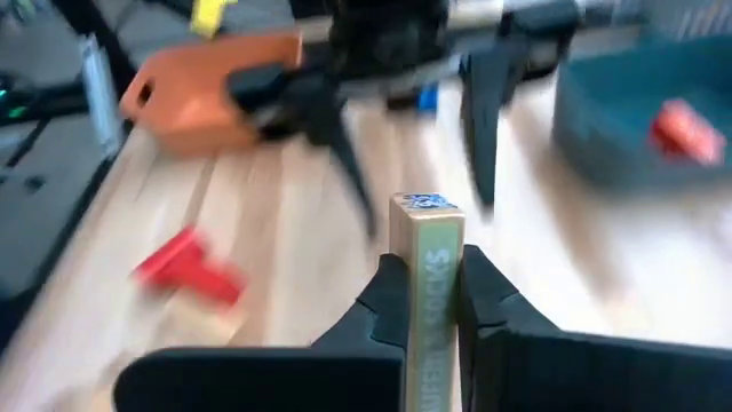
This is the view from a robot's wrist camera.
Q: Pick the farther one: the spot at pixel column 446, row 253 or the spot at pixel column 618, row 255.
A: the spot at pixel column 618, row 255
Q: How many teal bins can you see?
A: Just one
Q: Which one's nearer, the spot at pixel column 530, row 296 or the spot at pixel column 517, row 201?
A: the spot at pixel column 530, row 296
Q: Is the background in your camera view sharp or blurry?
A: The background is quite blurry.
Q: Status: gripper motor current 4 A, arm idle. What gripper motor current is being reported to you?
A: The reported gripper motor current is 4 A.
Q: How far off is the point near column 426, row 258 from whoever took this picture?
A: 91 mm
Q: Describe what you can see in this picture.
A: Black gripper fingers hold a narrow box with a green side panel above a striped wooden surface, with another dark gripper, an orange container, a teal bin and some red objects blurred behind it.
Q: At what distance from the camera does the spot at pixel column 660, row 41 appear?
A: 366 mm
